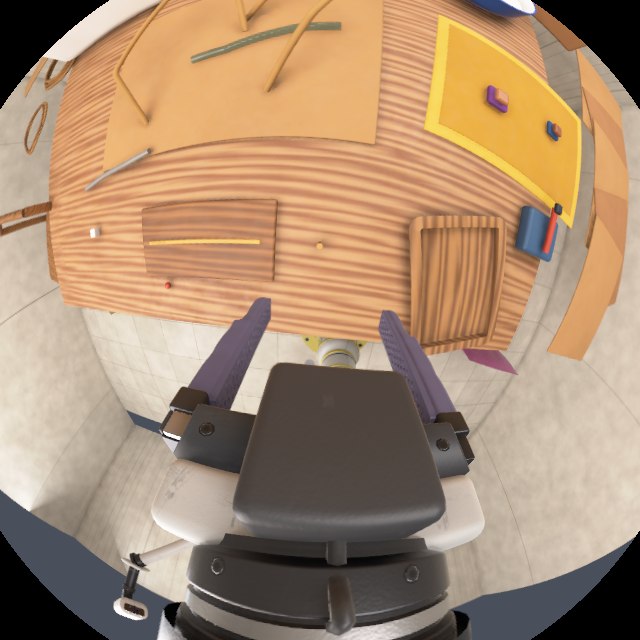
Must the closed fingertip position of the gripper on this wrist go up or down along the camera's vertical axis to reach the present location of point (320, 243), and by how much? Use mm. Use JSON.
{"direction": "up", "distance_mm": 143}

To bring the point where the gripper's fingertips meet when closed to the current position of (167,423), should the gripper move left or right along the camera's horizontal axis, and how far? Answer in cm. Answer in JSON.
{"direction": "left", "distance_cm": 5.5}

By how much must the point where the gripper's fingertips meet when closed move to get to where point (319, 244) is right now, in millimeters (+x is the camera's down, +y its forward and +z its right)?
(-142, 262, -5)

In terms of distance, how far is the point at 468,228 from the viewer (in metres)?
0.42

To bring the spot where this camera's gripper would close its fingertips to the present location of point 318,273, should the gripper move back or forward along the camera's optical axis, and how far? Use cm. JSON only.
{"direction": "forward", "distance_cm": 32.0}

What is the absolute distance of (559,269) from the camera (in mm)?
1059

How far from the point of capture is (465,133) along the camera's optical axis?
0.31 meters

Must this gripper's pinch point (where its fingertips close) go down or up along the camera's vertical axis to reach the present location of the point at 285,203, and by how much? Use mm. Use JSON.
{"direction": "up", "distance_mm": 230}

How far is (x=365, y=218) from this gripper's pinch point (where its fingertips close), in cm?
34.2

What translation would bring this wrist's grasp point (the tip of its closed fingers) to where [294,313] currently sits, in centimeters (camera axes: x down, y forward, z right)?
(-1.1, 36.6, -6.4)

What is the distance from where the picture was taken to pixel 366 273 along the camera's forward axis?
0.48 meters

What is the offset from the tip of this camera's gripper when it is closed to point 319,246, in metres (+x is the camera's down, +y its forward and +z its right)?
(-0.138, 0.264, -0.005)

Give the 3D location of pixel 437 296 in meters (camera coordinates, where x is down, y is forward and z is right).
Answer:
(-0.056, 0.497, 0.279)

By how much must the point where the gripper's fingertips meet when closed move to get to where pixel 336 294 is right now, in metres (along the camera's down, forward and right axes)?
(-0.052, 0.341, 0.032)

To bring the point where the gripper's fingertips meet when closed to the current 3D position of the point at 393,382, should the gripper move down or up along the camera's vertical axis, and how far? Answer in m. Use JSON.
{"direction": "down", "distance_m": 0.018}

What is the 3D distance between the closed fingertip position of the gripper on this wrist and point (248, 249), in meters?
0.36

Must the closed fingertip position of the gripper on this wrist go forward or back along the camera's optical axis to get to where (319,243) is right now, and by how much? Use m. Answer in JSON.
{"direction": "forward", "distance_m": 0.261}
